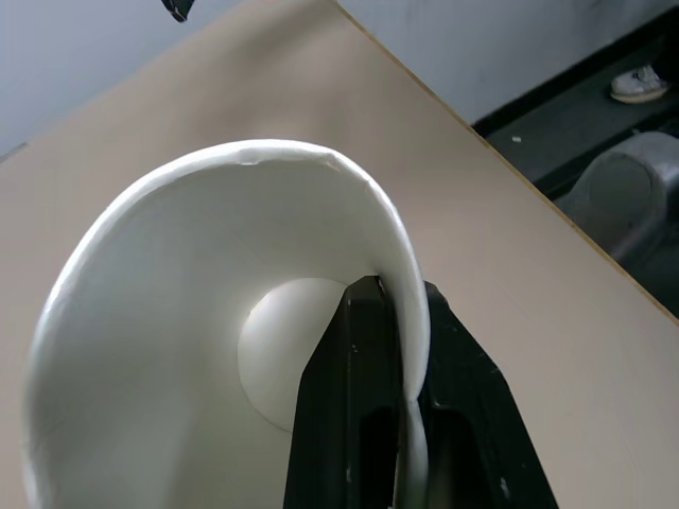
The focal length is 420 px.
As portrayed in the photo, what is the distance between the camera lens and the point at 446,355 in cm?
6.3

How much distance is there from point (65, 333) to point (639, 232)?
1.647 feet

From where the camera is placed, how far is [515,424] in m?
0.057

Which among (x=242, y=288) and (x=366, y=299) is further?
(x=242, y=288)

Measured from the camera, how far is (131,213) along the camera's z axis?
0.066 metres

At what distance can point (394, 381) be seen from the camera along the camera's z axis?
2.39 inches

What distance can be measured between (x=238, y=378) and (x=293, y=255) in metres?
0.038

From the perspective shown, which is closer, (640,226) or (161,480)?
(161,480)

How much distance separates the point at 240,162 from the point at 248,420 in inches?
2.82

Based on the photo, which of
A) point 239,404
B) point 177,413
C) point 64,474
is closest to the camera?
point 64,474

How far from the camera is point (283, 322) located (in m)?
0.119

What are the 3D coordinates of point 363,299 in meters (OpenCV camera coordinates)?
(0.004, 0.007, 0.073)

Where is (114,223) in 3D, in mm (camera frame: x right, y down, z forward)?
(-35, -5, 65)

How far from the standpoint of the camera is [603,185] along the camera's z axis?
438mm

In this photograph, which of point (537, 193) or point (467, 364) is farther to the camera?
point (537, 193)

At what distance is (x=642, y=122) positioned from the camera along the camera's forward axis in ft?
3.298

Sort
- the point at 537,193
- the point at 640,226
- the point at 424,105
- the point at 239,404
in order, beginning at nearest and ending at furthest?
the point at 239,404, the point at 537,193, the point at 424,105, the point at 640,226

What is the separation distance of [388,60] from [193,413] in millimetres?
358

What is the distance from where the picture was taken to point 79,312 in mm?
64

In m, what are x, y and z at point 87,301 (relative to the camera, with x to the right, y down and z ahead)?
(-0.039, 0.007, 0.065)

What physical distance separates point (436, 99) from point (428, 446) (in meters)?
0.323

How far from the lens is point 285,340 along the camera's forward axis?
4.62 inches
